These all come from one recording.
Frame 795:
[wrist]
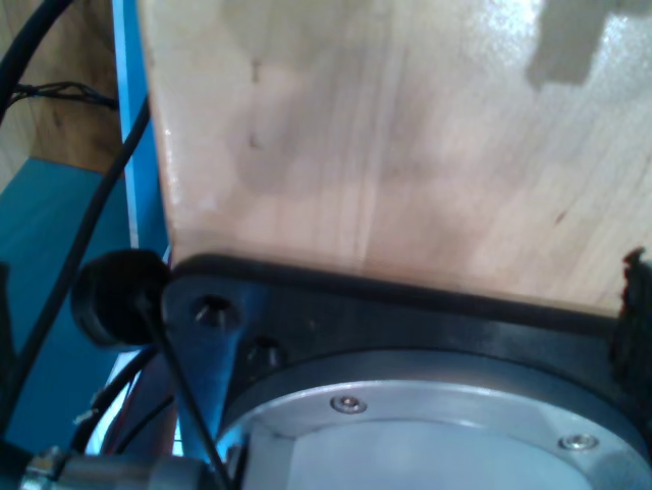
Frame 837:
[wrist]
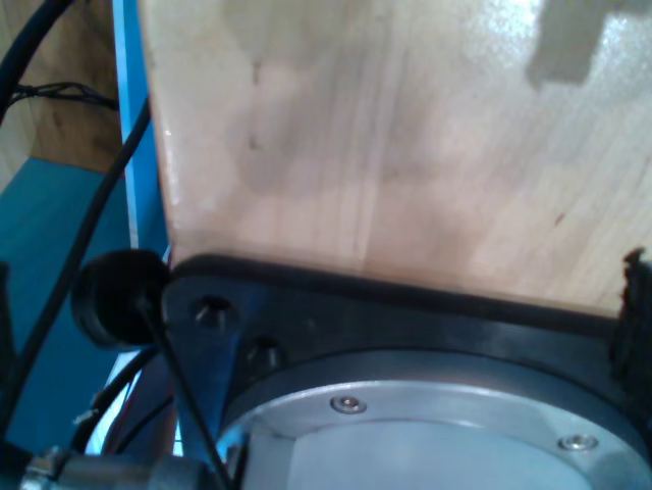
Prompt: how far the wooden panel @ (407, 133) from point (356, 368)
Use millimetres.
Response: Around 55 mm.

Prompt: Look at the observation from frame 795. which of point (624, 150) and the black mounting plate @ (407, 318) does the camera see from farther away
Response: The black mounting plate @ (407, 318).

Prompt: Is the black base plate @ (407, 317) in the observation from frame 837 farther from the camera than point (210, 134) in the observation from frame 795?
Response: Yep.

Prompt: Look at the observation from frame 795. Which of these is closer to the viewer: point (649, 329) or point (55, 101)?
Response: Point (649, 329).

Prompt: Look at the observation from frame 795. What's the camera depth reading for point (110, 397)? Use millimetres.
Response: Around 220 mm.

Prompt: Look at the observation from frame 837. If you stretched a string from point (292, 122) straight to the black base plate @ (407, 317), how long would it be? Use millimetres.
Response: Around 52 mm.

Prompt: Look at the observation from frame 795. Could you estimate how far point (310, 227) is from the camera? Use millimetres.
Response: Around 130 mm.

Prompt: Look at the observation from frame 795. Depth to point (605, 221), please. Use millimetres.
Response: Around 119 mm.

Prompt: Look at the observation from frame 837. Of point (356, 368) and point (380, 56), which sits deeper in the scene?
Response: Point (356, 368).

